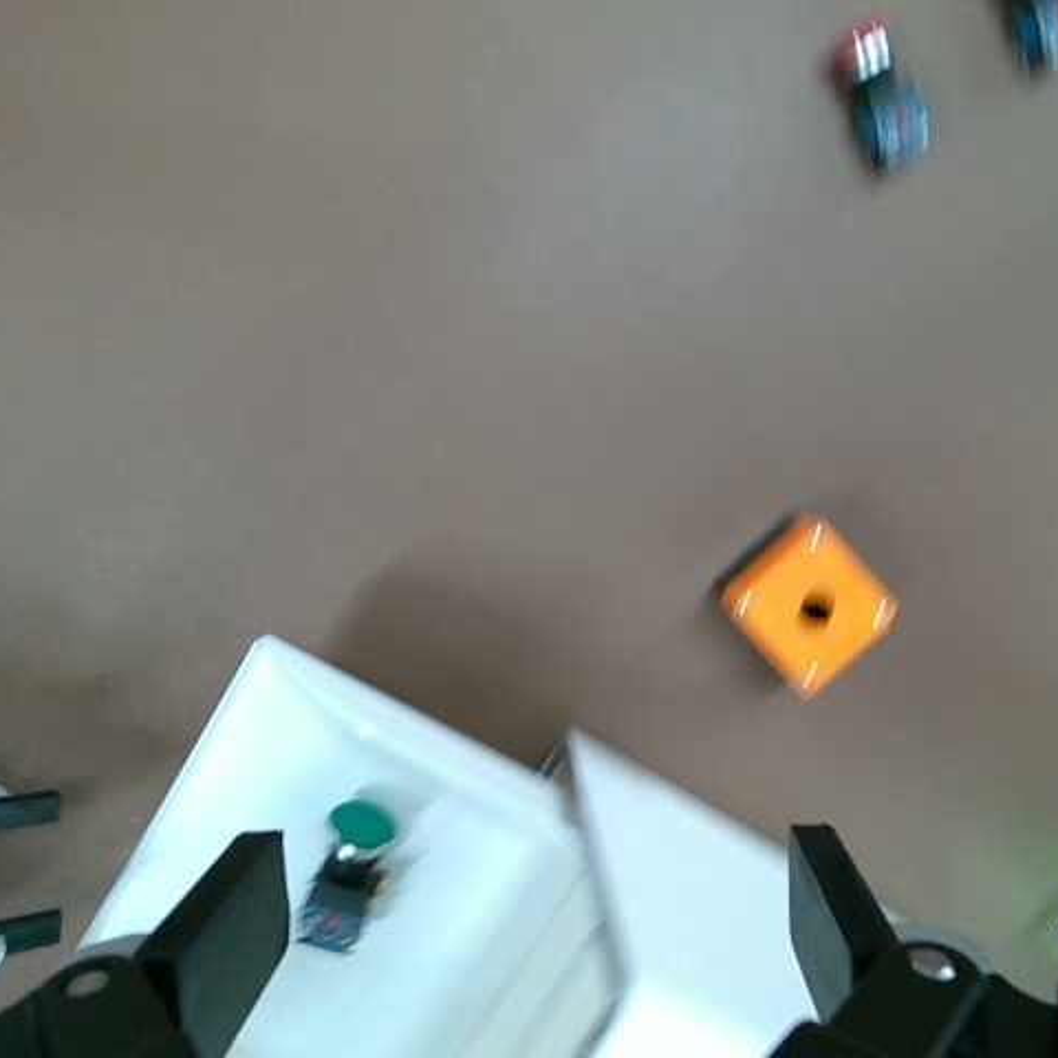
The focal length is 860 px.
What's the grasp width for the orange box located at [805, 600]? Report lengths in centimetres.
8.0
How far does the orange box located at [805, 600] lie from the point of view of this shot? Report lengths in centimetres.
52.4
